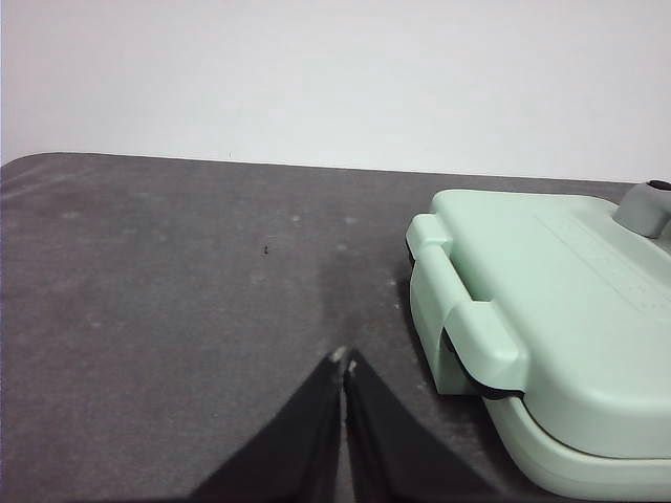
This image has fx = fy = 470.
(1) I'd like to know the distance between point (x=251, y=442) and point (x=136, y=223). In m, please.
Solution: 0.470
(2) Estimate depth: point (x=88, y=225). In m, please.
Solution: 0.486
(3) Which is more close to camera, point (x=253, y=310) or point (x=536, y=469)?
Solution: point (x=536, y=469)
